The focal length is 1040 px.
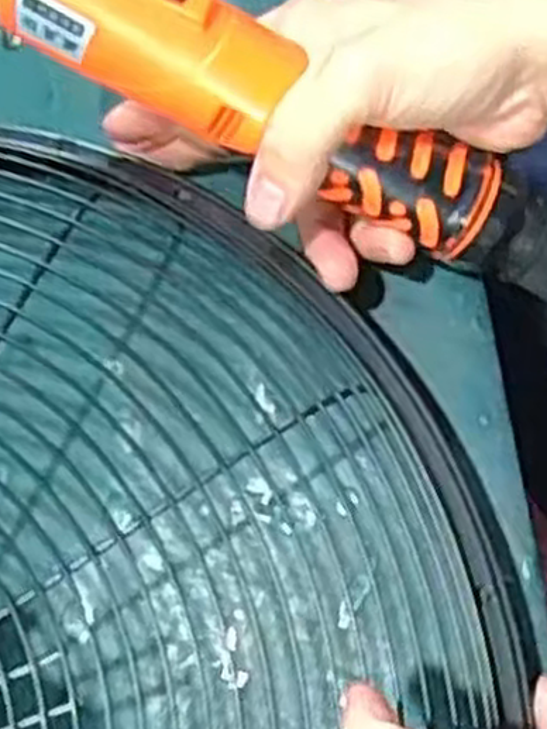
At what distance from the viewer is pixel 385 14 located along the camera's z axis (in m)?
0.319

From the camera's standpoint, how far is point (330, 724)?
0.360 metres

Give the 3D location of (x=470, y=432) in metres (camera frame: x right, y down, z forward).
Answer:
(0.070, 0.024, 0.373)

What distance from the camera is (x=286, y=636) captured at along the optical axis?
37.0 cm

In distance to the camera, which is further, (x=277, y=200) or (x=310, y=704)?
(x=310, y=704)

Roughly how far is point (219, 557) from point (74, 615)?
2.10 inches

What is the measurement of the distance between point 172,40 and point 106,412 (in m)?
0.140

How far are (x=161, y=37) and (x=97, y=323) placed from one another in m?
0.117

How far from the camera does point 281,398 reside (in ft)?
1.248

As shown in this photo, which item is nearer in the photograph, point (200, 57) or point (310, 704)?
point (200, 57)

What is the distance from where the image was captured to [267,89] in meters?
0.330

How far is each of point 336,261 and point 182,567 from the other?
0.396 ft

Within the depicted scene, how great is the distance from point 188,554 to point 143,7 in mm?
188

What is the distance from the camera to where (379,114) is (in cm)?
31.2

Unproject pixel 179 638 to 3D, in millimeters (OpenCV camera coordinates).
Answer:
(-31, 93, 375)

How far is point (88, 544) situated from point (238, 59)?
179 mm

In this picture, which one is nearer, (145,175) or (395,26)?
(395,26)

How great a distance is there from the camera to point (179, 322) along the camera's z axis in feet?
1.273

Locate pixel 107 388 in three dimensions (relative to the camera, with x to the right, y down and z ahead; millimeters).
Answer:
(-60, 8, 388)

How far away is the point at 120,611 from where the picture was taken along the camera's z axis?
37.9cm

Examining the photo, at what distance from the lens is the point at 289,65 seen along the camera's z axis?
0.330 m
